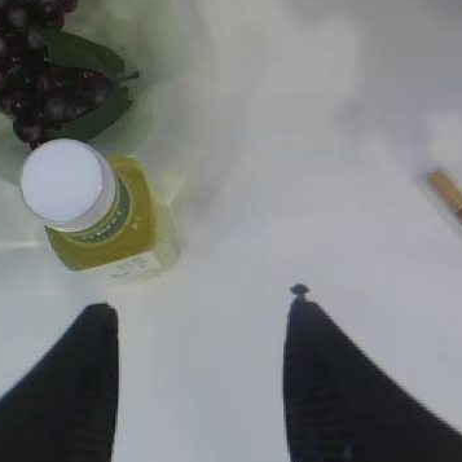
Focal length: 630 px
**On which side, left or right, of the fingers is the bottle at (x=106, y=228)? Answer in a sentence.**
The side of the gripper that the bottle at (x=106, y=228) is on is the left.

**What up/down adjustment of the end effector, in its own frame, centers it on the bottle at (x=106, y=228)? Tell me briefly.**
It's 62 mm down.

